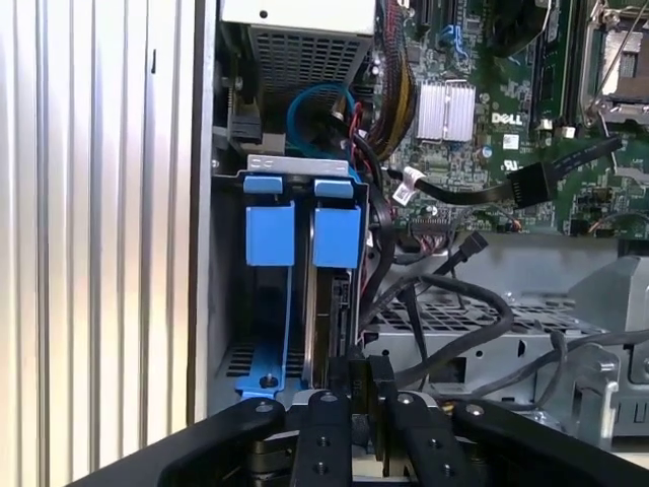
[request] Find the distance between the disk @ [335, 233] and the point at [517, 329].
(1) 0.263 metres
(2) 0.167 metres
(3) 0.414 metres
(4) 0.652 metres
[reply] (2)
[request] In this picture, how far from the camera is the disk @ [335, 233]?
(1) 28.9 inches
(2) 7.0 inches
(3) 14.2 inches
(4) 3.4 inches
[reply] (2)
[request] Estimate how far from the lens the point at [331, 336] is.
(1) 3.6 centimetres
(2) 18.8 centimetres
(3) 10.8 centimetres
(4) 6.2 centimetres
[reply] (2)
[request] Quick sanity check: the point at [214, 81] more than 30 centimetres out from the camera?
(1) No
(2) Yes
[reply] (1)
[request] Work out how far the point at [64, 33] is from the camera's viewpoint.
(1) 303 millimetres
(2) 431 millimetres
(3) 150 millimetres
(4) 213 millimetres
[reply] (1)
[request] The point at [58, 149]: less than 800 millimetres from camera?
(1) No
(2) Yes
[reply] (2)
